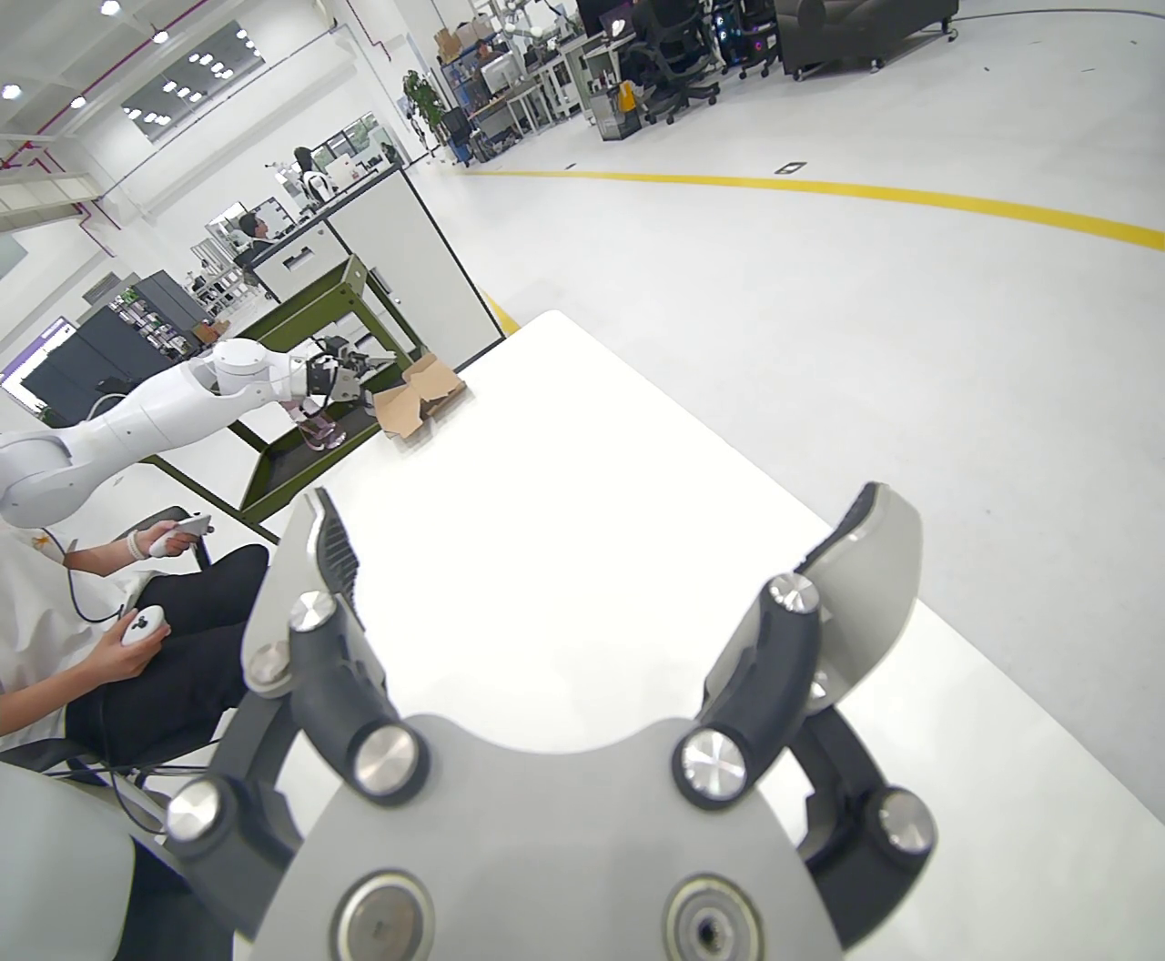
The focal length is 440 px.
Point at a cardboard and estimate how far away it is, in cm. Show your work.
Pixel: (430, 385)
Edge pixels: (380, 425), (449, 368)
Size in pixels = √((449 - 380)² + (425 - 368)²) = 89 px
Actual size ≈ 14.0 cm
Distance = focal length · actual size / size in pixels = 440 · 14.0 / 89 = 69.2 cm
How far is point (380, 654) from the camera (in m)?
0.438
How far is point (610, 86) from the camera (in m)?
3.238
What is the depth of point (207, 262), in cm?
436.5
